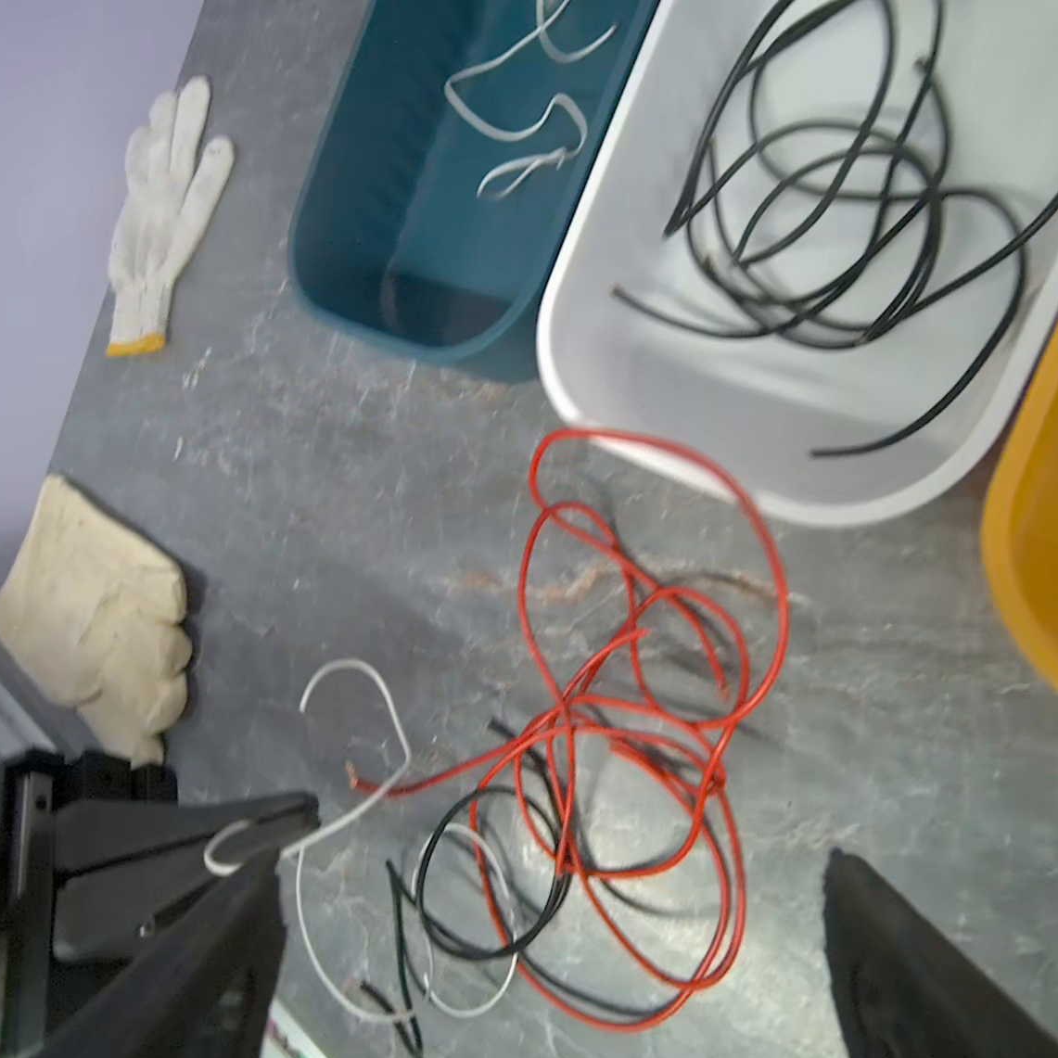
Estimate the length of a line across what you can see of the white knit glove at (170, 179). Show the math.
Actual size ~ 20.5 cm
Edges: (110, 337), (207, 83)
Size in the image = sqrt((207 - 110)**2 + (337 - 83)**2) = 272 px
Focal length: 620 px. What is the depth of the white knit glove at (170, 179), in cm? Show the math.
Depth = focal length * actual size / size in the image = 620 * 20.5 / 272 = 46.7 cm
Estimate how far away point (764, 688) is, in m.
0.218
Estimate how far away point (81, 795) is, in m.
0.245
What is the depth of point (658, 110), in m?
0.259
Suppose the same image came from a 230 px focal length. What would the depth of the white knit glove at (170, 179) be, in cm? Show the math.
Depth = focal length * actual size / size in the image = 230 * 20.5 / 272 = 17.3 cm
